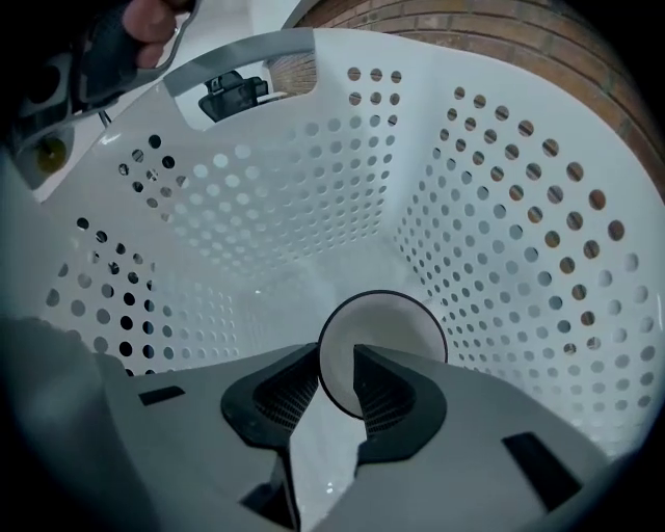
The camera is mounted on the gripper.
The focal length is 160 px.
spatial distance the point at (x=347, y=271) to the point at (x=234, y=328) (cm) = 15.2
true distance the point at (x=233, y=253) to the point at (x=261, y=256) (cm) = 2.8
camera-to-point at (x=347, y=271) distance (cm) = 18.9
